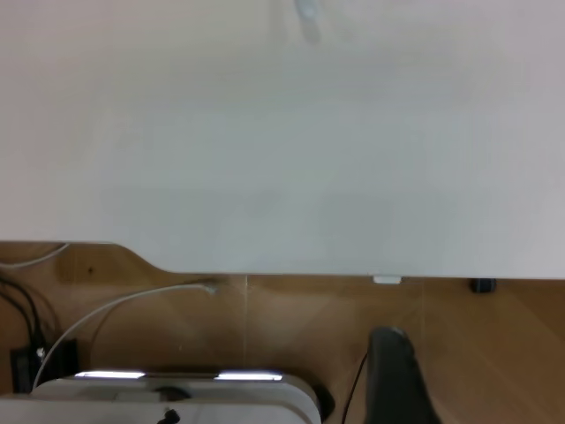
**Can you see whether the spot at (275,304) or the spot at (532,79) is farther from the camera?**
spot at (275,304)

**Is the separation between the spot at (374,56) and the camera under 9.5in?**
no

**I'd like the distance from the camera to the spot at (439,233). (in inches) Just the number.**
17.1

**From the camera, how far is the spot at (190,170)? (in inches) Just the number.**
17.9

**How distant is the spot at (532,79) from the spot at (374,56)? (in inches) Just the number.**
5.1

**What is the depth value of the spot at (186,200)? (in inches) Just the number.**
17.8

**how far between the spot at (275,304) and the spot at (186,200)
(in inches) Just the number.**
6.1

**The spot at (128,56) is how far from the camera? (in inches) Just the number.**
18.5

